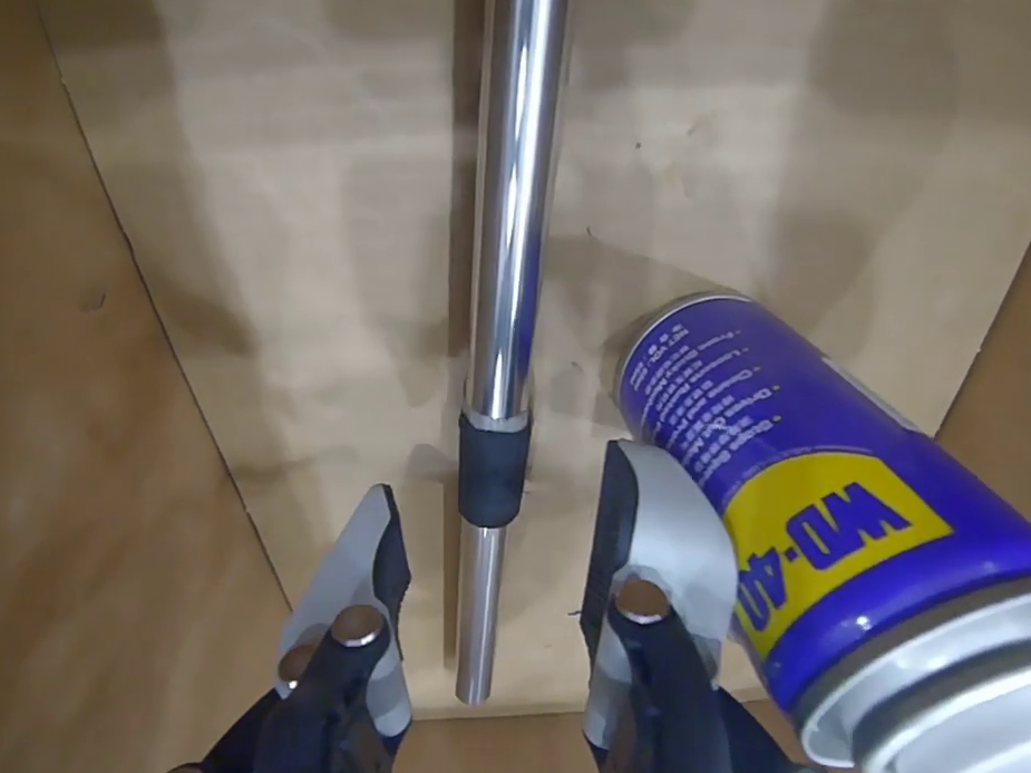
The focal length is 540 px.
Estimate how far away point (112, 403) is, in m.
0.121
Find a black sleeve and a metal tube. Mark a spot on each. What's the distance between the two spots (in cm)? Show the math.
Black sleeve: pixel (494, 457), depth ≈ 13.8 cm
Metal tube: pixel (522, 208), depth ≈ 10.5 cm
Offset in the image plane ≈ 5.0 cm
Depth offset = 13.8 - 10.5 = 3.3 cm
Total distance = √(offset in the image plane² + depth offset²) = √(5.0² + 3.3²) = 6.0 cm
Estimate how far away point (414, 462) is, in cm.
16.9
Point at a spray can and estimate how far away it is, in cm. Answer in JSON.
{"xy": [822, 522], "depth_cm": 8.3}
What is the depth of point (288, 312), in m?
0.137
